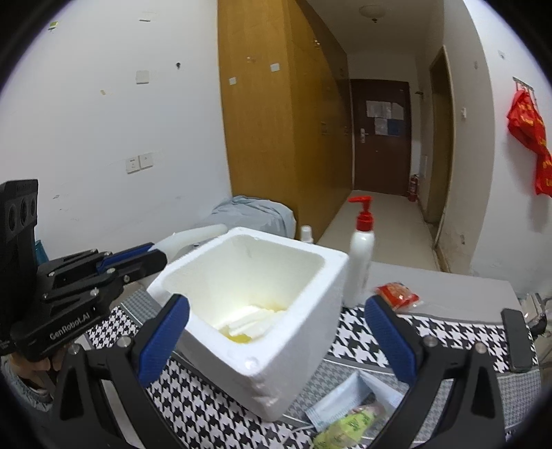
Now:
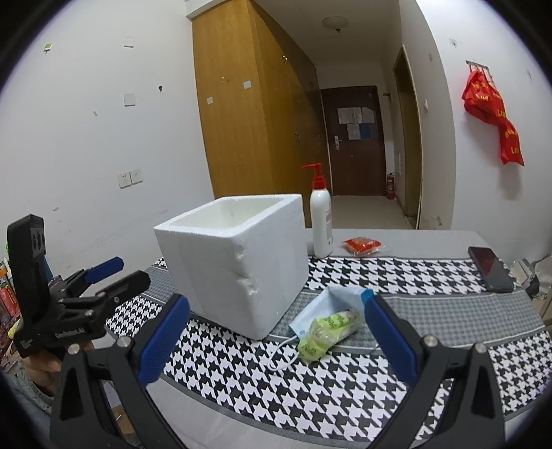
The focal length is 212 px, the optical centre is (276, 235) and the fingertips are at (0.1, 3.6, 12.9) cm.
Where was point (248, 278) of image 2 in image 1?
[267, 396]
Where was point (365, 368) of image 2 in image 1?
out of view
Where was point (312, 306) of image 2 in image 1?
[337, 393]
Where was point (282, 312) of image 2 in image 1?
[300, 390]
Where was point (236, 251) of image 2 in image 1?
[255, 383]
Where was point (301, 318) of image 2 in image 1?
[322, 409]
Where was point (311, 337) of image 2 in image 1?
[331, 439]
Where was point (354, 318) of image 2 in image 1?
[379, 414]
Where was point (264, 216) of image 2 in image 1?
[298, 321]
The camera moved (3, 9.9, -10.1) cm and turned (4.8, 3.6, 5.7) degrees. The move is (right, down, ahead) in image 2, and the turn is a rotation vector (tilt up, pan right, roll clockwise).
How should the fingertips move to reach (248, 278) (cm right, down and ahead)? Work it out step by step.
In image 1: (267, 396)
Lens distortion: too large to triangulate
Depth ≈ 22.9 cm
Right of the camera ≈ -3.1 cm
Down from the camera ≈ 4.8 cm
Offset = (right, down, depth) − fingertips = (-3.1, 4.8, 22.9) − (0.1, 3.6, 12.9) = (-3.2, 1.2, 10.0) cm
Between the fingers? no
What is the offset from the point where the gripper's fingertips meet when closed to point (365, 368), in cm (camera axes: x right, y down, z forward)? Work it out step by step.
In image 1: out of view, so can't triangulate
Depth ≈ 19.7 cm
Right of the camera ≈ 10.5 cm
Down from the camera ≈ 15.7 cm
Offset = (right, down, depth) − fingertips = (10.5, 15.7, 19.7) − (0.1, 3.6, 12.9) = (10.4, 12.1, 6.8) cm
Between the fingers? no
